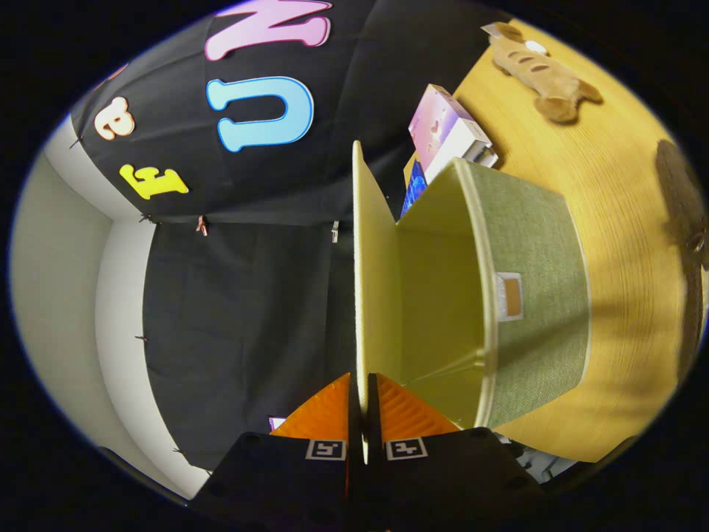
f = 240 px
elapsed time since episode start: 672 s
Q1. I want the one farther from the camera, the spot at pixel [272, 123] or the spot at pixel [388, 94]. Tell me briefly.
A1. That's the spot at pixel [272, 123].

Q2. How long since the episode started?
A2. 672 s

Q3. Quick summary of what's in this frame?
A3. A gripper with orange fingers is holding the edge of an open green fabric bin on a wooden surface, with a stuffed toy, some boxes or books, and a black backdrop with colourful letters around it.

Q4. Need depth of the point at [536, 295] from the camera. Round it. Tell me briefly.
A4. The camera is 16 centimetres from the point at [536, 295].

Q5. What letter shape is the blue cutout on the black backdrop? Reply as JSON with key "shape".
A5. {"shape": "U"}

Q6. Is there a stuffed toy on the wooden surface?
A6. Yes, there's a brown one on it.

